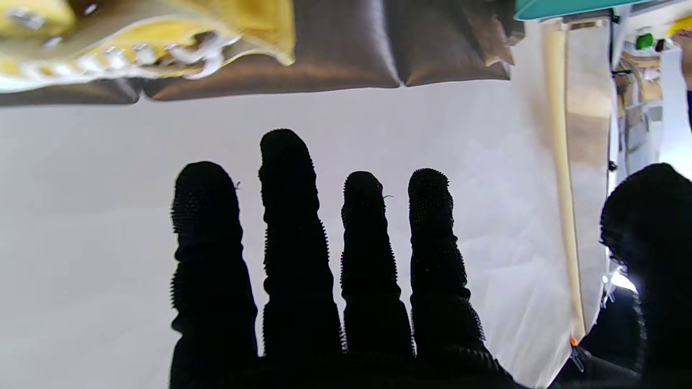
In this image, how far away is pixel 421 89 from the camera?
561mm

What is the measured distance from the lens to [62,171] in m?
0.275

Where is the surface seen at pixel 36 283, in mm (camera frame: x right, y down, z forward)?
(-291, 85, 266)

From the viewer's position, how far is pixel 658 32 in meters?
1.291

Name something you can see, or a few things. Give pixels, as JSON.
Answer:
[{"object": "yellow sneaker", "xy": [146, 38]}]

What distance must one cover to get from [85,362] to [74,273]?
0.297ft

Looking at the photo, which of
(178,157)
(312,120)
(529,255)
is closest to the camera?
(178,157)

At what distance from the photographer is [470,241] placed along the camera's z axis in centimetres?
64.9

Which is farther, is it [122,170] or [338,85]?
[338,85]

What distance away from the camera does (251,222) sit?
385 millimetres

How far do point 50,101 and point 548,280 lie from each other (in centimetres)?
108.3

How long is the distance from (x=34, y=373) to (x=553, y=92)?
111.7 cm

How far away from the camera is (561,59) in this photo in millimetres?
828

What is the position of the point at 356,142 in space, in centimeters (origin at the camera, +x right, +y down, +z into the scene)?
(0.6, -8.0, 48.4)

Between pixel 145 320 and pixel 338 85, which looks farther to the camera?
pixel 338 85

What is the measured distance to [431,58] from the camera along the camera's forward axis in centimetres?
57.2

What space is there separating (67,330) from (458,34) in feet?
2.461

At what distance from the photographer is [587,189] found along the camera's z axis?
925mm
